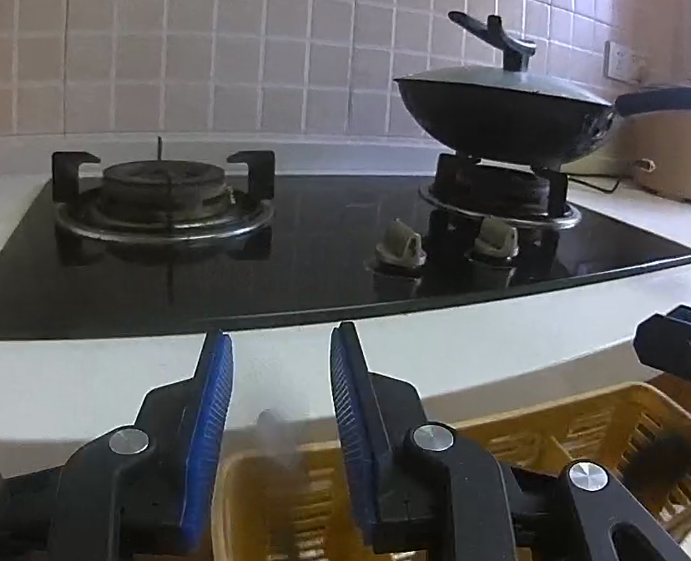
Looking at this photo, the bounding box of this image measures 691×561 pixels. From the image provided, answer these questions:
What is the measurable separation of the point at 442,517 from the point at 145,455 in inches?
1.95

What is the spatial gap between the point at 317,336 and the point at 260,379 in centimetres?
5.8

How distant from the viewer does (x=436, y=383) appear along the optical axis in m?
0.27

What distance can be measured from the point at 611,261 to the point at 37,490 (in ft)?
1.75

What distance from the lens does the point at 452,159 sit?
2.037ft

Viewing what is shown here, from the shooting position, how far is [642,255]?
51.6 centimetres

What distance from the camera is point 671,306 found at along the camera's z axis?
0.40 m

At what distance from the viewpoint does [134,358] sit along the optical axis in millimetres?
265

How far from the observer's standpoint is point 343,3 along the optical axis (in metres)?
0.78

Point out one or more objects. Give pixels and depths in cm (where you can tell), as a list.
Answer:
- lidded wok (509, 115): 52.5 cm
- rice cooker (684, 165): 93.6 cm
- black spoon (659, 457)
- black gas hob (325, 265): 40.4 cm
- blurred metal spoon (277, 441)

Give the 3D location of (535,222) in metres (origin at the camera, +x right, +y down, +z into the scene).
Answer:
(0.218, -0.061, 0.560)

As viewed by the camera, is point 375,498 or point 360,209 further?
point 360,209

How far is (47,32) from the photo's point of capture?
61.9cm

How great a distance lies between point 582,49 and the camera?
3.330 ft

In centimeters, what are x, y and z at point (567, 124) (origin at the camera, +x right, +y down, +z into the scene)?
(25.2, -16.4, 51.9)

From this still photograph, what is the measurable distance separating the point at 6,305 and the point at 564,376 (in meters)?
0.36

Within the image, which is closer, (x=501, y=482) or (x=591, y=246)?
(x=501, y=482)

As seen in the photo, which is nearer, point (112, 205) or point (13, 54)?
point (112, 205)
